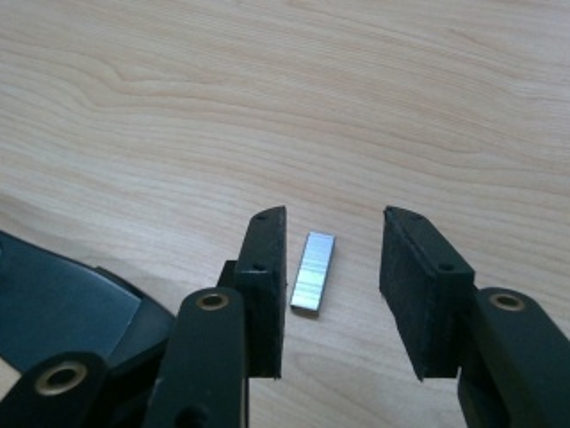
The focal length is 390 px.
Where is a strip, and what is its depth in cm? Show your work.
Location: (314, 271)
Edges: (304, 310), (322, 233)
Span in pixels = sqrt((322 - 304)**2 + (310 - 233)**2) = 79 px
Physical span ~ 3.5 cm
Depth = focal length * physical span / span in pixels = 390 * 3.5 / 79 = 17.3 cm
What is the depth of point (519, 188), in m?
0.19
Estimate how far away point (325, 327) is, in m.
0.17
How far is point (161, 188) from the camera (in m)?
0.21
